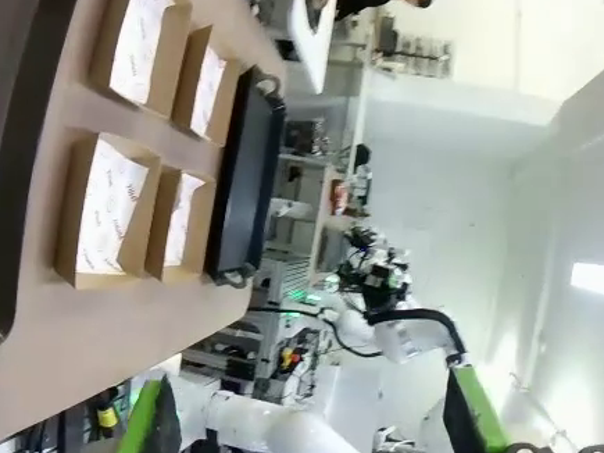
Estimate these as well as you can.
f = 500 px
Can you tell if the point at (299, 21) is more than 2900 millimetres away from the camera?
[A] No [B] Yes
A
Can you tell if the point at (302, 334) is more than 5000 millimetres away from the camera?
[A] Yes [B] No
B
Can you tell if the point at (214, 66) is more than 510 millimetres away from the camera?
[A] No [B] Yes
B
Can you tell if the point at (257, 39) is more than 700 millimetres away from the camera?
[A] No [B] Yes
B
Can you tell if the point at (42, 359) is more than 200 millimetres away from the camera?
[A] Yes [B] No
A
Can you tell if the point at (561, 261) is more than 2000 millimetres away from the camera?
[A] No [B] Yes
B
